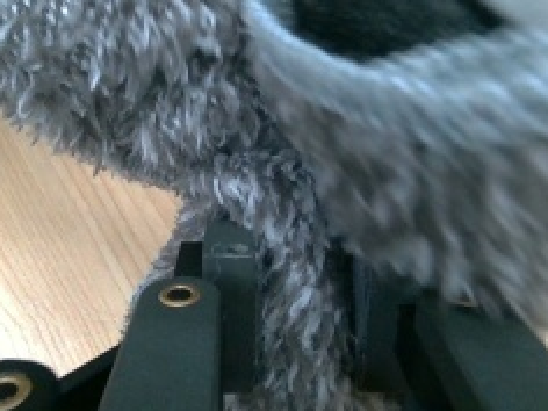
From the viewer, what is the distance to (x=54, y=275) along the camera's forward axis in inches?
6.42

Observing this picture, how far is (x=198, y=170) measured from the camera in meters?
0.087

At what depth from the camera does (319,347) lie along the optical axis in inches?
3.02

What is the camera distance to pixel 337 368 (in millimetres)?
78

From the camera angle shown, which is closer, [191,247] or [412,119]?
[412,119]

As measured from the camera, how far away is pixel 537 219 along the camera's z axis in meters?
0.062

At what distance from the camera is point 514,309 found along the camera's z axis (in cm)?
6.8

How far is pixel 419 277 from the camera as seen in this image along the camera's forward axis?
0.238ft

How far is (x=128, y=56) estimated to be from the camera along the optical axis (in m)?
0.079

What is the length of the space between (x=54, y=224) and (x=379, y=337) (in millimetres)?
131

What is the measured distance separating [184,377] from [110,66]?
0.051 metres

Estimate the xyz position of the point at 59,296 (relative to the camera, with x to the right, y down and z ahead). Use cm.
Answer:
(-6.9, 2.9, 16.1)

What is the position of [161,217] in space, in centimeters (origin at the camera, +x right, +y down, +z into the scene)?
(-3.8, 0.4, 16.9)

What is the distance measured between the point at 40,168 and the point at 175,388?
148 millimetres

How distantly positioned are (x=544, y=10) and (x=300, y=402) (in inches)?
2.64

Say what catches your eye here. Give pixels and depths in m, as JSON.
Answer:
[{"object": "grey garment", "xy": [286, 291], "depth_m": 0.078}]

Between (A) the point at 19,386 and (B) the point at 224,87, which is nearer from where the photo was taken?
(A) the point at 19,386

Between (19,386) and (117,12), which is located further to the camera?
(117,12)
